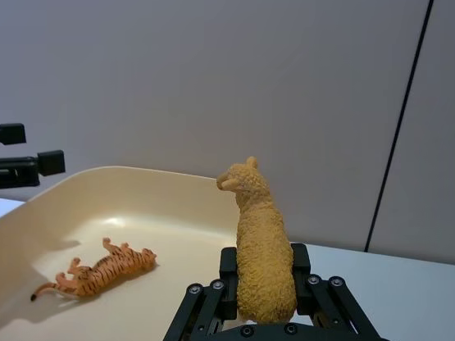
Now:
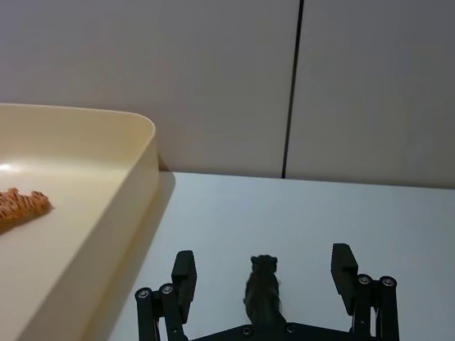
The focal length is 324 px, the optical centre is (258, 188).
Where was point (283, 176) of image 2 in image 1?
[366, 250]
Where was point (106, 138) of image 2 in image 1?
[207, 202]
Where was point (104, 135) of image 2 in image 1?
[206, 200]
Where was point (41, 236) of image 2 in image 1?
[149, 292]
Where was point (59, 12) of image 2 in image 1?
[192, 98]
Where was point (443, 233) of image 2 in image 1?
out of view
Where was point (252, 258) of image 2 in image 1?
hidden
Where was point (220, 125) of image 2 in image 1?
[313, 199]
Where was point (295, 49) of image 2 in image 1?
[395, 137]
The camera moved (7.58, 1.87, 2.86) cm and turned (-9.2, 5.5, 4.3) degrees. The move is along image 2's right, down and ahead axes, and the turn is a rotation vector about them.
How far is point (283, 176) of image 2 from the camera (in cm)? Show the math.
Same point in image 1: (366, 250)
Lens distortion: small
With the camera's turn undone = (366, 250) rotated by (9.2, -5.5, -4.3) degrees = (333, 190)
Disparity in x = 333 - 283 = 50 px
Pixels from centre = 333 - 258 = 75 px
Depth = (focal length · move right - pixels from centre · move ahead) / disparity = (324 · 7.58 - 75 · 2.86) / 50 = (2455.92 - 214.5) / 50 = 2241.42 / 50 = 44.8 cm
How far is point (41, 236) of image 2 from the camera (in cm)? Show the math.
Same point in image 1: (149, 292)
Lens distortion: small
With the camera's turn undone = (149, 292) rotated by (9.2, -5.5, -4.3) degrees = (125, 249)
Disparity in x = 125 - 41 = 84 px
Pixels from centre = 125 - 258 = -133 px
Depth = (focal length · move right - pixels from centre · move ahead) / disparity = (324 · 7.58 - (-133) · 2.86) / 84 = (2455.92 - (-380.38)) / 84 = 2836.3 / 84 = 33.8 cm
